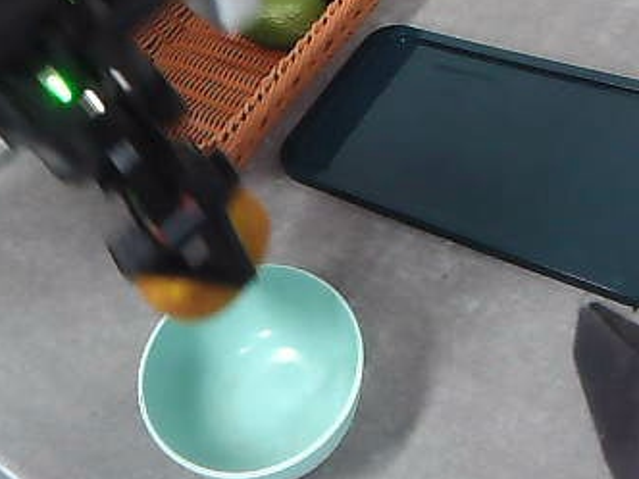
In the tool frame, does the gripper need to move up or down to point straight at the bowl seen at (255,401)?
Down.
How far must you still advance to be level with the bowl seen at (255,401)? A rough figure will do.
0.29 metres.
